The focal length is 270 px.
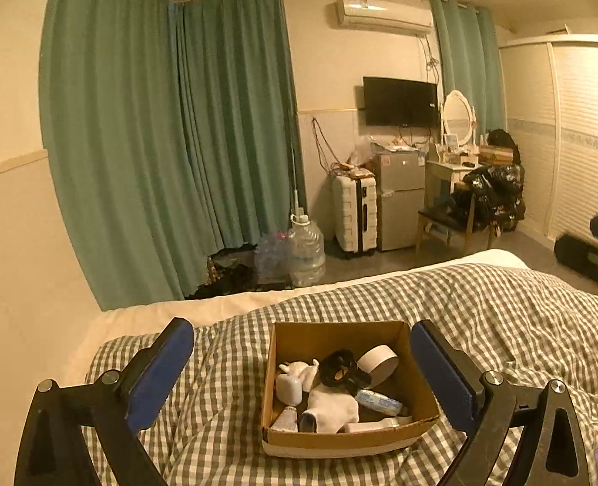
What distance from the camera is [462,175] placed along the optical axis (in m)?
1.837

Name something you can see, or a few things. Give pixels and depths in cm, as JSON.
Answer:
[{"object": "cardboard box", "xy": [340, 333], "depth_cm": 39.8}]

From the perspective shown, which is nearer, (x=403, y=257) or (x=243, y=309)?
(x=243, y=309)

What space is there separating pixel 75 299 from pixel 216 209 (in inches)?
69.36

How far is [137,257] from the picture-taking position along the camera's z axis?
1.088 metres

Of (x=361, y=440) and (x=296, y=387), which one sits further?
(x=296, y=387)

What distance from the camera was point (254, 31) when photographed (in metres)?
1.721

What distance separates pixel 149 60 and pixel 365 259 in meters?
2.133

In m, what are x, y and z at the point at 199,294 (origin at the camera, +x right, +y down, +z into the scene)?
(-0.684, 0.354, 1.738)

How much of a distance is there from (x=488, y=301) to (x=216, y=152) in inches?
85.68

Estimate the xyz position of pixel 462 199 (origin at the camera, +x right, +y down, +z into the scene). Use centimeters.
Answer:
(106.8, -28.9, 149.8)

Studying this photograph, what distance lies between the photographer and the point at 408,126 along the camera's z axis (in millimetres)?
2081

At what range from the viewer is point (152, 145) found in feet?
4.324

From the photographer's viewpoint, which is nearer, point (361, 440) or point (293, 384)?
point (361, 440)

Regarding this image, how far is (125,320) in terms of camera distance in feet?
2.224

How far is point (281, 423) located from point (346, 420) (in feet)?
0.317

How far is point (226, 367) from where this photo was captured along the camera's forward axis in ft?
1.315

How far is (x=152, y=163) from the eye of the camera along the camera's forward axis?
1.345m
